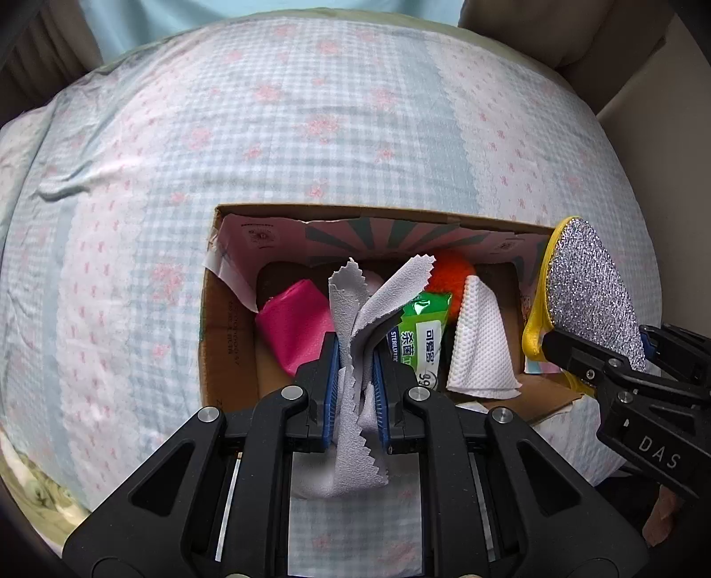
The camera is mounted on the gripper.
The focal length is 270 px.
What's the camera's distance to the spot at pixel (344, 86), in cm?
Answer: about 34.5 centimeters
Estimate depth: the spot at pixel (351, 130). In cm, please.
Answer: about 32.4 centimeters
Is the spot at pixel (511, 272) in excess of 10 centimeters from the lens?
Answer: yes
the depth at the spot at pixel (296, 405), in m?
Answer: about 0.070 meters
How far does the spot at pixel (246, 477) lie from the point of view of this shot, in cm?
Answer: about 4.2 centimeters
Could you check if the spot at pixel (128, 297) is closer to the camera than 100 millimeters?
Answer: no
